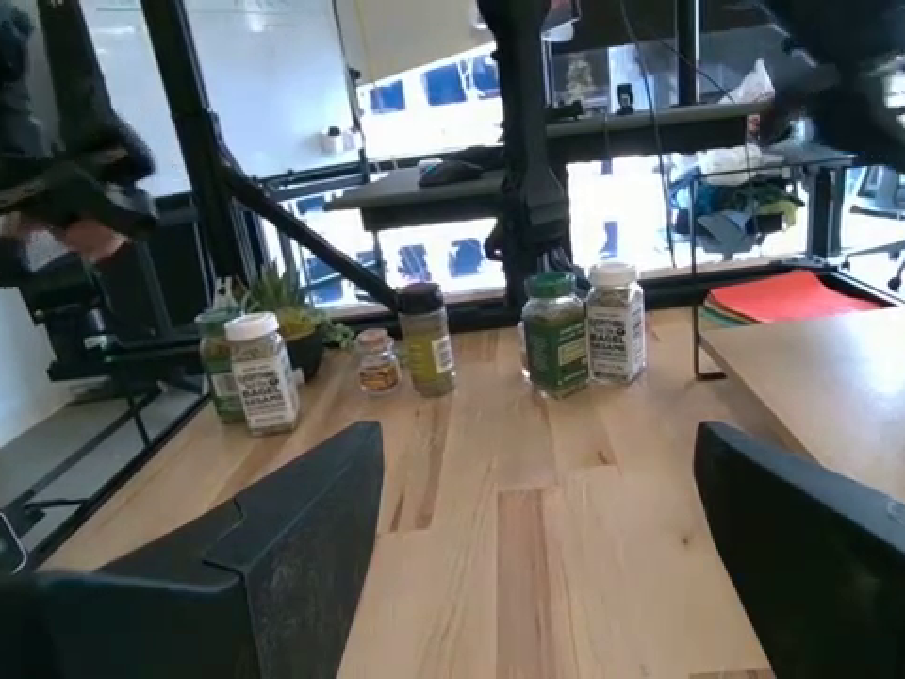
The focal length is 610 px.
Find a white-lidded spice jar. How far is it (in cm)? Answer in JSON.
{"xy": [261, 368], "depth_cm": 54.9}
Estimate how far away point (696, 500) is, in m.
0.391
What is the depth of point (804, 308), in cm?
64.2
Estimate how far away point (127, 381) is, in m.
0.799
